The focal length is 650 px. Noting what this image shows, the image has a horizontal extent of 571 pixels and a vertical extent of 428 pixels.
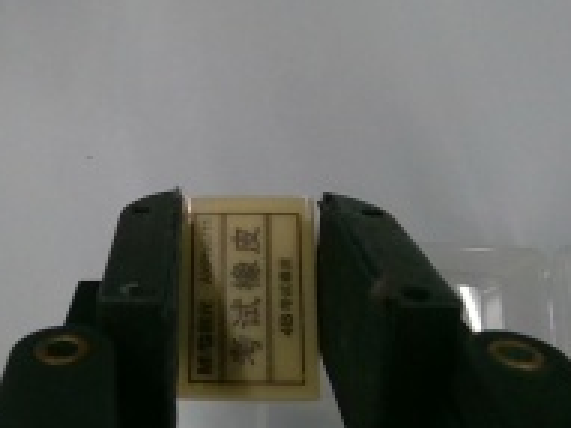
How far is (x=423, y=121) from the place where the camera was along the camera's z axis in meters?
0.210

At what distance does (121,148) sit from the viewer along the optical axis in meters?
0.191

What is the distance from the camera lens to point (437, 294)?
0.071 metres

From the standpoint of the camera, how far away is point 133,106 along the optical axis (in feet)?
0.645

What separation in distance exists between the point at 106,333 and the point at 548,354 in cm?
4.5

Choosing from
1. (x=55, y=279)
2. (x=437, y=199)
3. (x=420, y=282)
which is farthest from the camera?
(x=437, y=199)

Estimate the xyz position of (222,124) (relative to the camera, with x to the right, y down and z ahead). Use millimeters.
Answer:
(-20, -28, 199)

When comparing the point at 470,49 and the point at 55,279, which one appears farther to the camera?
the point at 470,49

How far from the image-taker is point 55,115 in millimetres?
192

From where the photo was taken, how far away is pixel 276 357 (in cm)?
8.5

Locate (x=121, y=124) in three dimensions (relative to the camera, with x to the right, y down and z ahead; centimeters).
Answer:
(-5.1, -2.7, 19.4)

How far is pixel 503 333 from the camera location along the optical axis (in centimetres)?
7.3

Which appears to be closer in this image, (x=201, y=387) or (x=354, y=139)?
(x=201, y=387)

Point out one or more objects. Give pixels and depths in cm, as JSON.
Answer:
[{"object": "small cream eraser", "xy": [246, 294], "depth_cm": 8.6}]

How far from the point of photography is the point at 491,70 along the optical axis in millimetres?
220

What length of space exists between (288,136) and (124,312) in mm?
140

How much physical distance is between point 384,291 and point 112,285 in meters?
0.029
